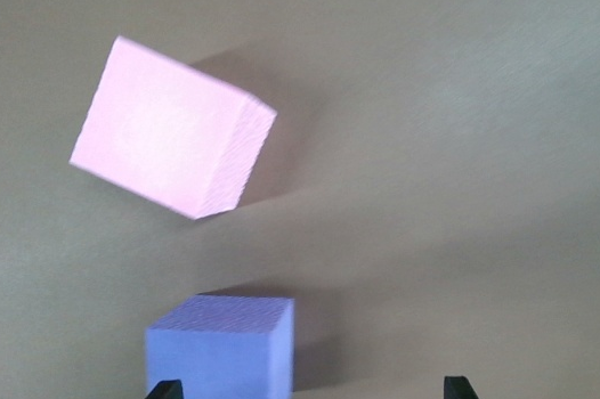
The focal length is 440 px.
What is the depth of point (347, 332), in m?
0.26
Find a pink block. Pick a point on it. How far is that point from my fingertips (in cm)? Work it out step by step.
Where the fingertips would meet: pixel (314, 385), depth ≈ 16.4 cm
Pink block: pixel (172, 132), depth ≈ 19.0 cm
Ahead = object depth − fingertip depth = 19.0 − 16.4 = 2.6 cm
Right of the fingertips ≈ -6.3 cm
Down from the fingertips ≈ -10.0 cm
Straight-line distance = √(ahead² + right² + down²) = √(2.6² + (-6.3)² + (-10.0)²) = 12.1 cm
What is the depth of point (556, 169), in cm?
24.3
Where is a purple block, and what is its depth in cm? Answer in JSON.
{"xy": [228, 345], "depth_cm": 20.4}
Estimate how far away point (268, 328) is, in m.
0.21
